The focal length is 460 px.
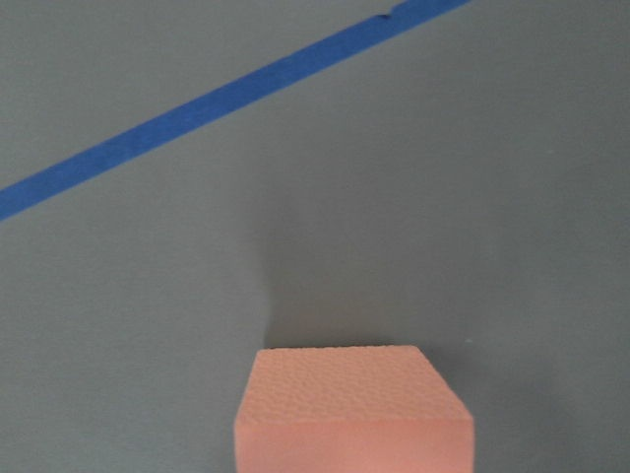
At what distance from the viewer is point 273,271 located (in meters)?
0.176

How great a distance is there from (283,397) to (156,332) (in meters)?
0.069

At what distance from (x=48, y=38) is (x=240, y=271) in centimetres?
10.8

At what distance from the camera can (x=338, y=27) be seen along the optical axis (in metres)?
0.169

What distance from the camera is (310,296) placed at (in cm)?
17.8

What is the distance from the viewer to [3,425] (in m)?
0.175

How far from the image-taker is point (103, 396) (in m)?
0.176

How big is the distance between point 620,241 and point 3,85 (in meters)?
0.244

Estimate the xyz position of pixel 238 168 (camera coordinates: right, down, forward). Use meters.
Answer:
(-0.029, -0.026, 0.172)

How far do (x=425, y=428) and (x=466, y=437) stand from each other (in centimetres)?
1.1

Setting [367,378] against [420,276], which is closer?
[367,378]

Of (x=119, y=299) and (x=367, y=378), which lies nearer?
(x=367, y=378)

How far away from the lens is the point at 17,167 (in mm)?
166

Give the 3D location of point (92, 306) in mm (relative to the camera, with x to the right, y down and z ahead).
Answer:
(-84, 26, 173)

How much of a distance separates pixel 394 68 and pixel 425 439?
5.05 inches

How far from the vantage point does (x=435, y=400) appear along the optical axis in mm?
126

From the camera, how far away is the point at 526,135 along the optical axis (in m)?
0.178

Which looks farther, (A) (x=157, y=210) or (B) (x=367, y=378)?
(A) (x=157, y=210)

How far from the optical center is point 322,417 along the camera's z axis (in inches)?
4.64

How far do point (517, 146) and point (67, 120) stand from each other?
0.170m

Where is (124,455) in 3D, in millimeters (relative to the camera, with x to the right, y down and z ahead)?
(-75, 85, 179)
